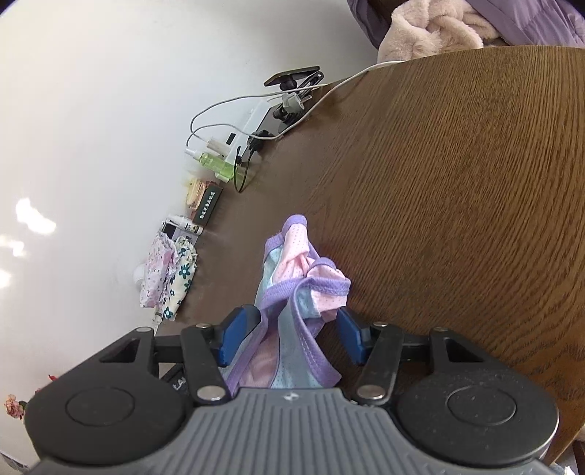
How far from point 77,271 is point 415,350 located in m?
0.895

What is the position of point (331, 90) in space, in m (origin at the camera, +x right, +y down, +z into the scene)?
(0.051, -0.204, 0.310)

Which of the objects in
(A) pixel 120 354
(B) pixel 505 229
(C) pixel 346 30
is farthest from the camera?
(C) pixel 346 30

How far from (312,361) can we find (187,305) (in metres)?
0.448

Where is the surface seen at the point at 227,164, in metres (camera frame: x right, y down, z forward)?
(-0.146, -0.188, 0.587)

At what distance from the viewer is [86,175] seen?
0.570 meters

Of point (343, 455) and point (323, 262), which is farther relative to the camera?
point (323, 262)

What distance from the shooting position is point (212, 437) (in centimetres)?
4.1

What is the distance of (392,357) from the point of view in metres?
0.070

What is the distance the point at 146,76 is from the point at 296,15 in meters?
0.473

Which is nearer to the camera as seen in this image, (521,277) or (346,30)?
(521,277)

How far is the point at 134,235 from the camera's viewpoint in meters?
0.683

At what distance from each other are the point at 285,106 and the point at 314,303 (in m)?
0.317

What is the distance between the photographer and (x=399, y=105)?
0.191m

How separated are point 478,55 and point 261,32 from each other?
70.3 centimetres

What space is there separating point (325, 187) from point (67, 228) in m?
0.764

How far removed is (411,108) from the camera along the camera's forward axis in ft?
0.582

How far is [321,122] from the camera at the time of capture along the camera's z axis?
12.06 inches

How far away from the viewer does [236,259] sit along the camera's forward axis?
14.49 inches

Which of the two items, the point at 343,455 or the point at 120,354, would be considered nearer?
the point at 343,455

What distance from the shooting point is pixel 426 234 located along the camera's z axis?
5.30 inches

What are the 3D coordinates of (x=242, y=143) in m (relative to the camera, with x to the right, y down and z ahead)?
(-0.116, -0.238, 0.589)

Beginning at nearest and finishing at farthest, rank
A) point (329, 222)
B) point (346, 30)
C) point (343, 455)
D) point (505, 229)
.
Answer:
point (343, 455) < point (505, 229) < point (329, 222) < point (346, 30)
